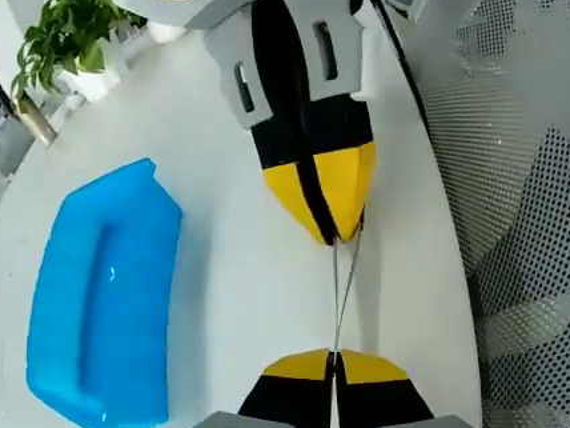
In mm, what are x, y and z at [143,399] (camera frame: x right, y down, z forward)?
(-81, 95, 112)

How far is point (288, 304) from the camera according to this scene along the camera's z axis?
0.15 metres

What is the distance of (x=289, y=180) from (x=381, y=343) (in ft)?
0.30

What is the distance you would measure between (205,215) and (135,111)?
0.29 meters

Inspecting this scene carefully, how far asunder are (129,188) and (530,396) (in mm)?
281

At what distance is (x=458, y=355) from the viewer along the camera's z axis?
104 millimetres

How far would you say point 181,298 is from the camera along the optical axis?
171 mm

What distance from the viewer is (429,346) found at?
0.11m

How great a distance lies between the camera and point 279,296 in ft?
0.50

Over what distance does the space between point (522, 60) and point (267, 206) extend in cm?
20.5

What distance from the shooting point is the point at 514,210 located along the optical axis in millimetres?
125

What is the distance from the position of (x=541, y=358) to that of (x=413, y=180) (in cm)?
13.3

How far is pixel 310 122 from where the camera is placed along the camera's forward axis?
4.44 inches

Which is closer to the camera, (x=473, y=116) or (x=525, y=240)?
(x=525, y=240)

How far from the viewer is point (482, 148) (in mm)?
155

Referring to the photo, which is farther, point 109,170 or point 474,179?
point 109,170

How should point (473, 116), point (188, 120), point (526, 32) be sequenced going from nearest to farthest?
point (526, 32), point (473, 116), point (188, 120)

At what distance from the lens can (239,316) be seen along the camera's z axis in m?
0.15

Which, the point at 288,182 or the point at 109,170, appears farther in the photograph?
the point at 109,170

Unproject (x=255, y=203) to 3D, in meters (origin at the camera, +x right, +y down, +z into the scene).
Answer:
(-0.021, -0.007, 0.194)

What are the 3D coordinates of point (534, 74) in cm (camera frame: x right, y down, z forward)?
(15.2, -9.2, 10.8)

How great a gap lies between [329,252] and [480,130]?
13.8 cm

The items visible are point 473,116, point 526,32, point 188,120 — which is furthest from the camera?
point 188,120
